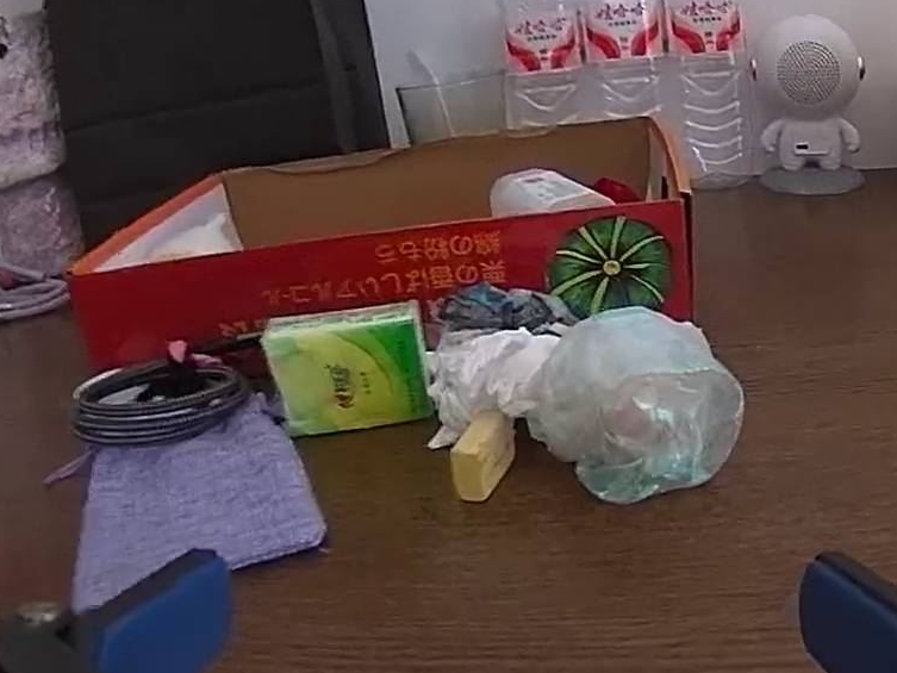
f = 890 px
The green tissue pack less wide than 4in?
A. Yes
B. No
A

